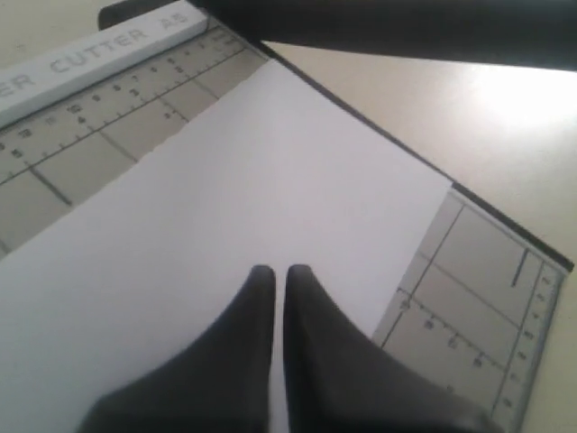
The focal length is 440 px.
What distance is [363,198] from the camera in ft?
0.60

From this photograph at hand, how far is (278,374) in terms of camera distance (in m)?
0.13

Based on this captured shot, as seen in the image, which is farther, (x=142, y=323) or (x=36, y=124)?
(x=36, y=124)

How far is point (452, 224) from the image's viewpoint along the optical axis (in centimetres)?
18.8

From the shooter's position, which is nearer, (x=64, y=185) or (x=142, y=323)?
(x=142, y=323)

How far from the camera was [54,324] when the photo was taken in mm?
126

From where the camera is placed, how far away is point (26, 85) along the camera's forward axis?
6.45 inches

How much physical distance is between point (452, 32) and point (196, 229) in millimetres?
120

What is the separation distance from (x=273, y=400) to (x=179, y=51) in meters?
0.15

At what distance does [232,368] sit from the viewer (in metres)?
0.07

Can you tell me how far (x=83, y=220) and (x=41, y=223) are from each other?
0.01m

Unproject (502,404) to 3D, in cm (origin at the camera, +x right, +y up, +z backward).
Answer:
(7.0, -6.7, -14.5)

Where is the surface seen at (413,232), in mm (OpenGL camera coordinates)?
(51, -14, -180)

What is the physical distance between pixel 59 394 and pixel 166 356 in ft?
0.09

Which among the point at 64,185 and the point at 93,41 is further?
the point at 93,41

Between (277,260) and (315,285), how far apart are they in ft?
0.18

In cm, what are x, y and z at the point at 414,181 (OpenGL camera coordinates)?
(5.7, 0.7, -19.8)

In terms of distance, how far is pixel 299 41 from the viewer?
0.694 ft

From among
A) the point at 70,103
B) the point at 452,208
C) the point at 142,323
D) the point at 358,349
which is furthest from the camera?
the point at 452,208

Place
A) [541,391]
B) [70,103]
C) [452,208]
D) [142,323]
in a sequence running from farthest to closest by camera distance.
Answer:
[452,208] > [70,103] > [541,391] > [142,323]

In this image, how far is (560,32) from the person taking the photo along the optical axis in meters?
0.15

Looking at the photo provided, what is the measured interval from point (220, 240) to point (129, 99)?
0.243ft

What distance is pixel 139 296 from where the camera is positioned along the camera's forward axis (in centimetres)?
13.6
